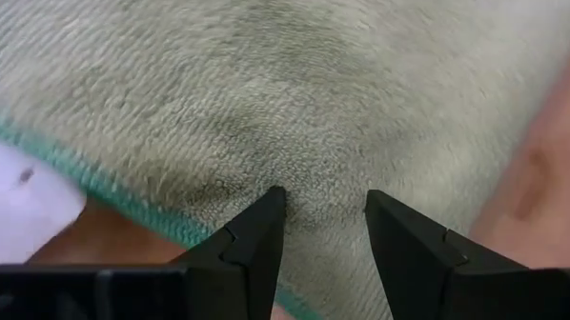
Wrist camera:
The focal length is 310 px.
[request] From the camera's view, is it untrue that the white tag at 40,201 is not to the left of the teal-stitched hem at 173,225?
[reply] yes
[request] A tool is carried from the white tag at 40,201 straight over to the teal-stitched hem at 173,225. Does it head left or right in the picture?
[reply] right
